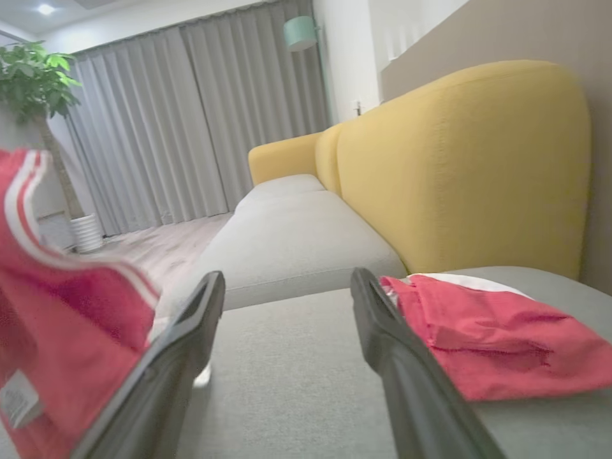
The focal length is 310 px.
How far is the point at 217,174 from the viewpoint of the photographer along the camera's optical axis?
3.796 m

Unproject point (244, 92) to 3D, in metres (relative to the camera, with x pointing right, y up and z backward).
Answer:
(-0.700, 1.542, -3.627)

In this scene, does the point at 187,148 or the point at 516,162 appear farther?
the point at 187,148

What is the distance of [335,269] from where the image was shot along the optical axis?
27.36 inches

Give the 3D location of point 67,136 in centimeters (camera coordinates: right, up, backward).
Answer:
(-277.8, 109.1, -351.8)

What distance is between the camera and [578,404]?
0.238 m

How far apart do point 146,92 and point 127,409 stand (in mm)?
4195

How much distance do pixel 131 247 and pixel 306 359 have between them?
10.285 feet

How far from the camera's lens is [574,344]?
0.786 feet

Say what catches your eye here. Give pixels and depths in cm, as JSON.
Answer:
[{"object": "yellow backrest", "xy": [462, 166], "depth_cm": 57.9}]

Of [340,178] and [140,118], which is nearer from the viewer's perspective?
[340,178]

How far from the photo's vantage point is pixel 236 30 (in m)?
3.456

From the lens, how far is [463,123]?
1.864 ft

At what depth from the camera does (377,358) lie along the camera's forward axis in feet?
0.272

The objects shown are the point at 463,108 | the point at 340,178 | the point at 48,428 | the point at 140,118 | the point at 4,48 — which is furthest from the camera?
the point at 140,118

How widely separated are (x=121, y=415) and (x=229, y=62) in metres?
4.025

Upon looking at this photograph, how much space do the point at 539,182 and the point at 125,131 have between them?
4.076 metres

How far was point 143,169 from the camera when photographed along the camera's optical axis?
372.5 centimetres
